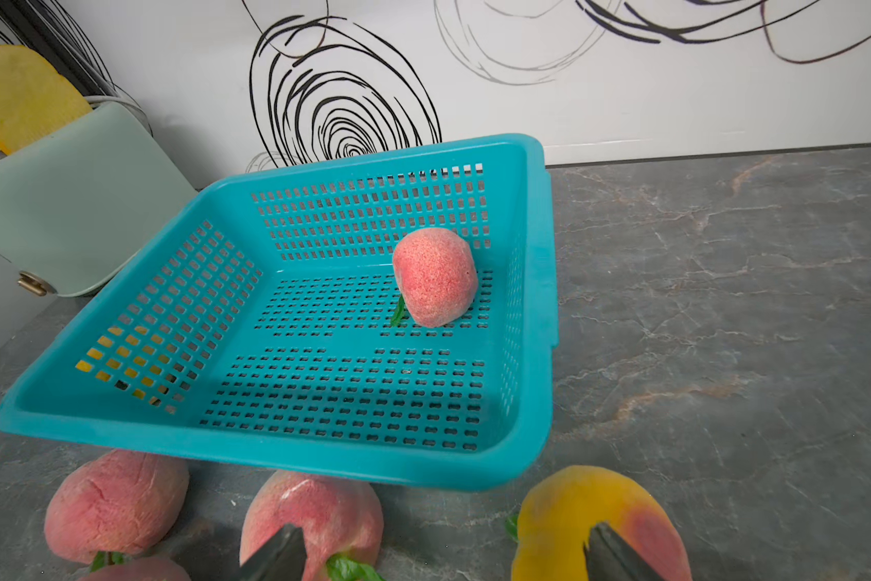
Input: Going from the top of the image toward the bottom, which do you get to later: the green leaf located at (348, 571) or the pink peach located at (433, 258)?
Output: the green leaf
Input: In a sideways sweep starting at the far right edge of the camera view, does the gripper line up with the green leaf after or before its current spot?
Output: after
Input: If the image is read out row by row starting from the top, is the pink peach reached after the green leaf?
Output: no
